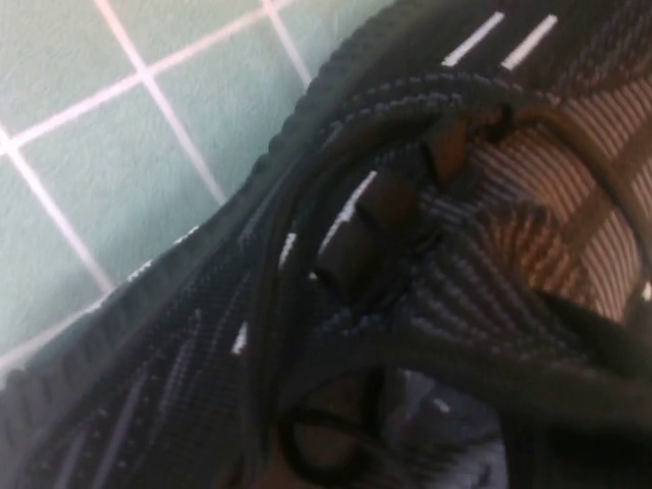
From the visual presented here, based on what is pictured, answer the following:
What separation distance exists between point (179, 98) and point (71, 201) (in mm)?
41

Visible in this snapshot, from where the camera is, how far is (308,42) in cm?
18.3

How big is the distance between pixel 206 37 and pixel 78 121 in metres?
0.042

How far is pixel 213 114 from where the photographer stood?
17.9cm

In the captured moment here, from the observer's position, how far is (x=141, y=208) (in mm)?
177

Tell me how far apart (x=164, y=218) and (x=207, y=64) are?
45 millimetres

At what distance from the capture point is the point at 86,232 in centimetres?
17.3

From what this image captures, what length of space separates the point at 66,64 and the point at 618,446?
0.515 feet

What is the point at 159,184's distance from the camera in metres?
0.177

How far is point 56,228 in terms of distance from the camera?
171 millimetres

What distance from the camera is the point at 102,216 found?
0.174m

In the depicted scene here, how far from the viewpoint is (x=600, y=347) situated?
0.093m

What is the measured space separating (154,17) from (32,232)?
6.8cm

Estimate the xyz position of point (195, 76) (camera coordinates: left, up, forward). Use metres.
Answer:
(0.036, 0.051, 0.176)

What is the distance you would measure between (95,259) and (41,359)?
3.0 centimetres

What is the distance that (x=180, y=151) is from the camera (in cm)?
17.7

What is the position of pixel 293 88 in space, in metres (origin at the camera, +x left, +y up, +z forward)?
(0.009, 0.050, 0.184)

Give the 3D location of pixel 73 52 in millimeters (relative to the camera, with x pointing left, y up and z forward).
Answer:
(66, 55, 166)
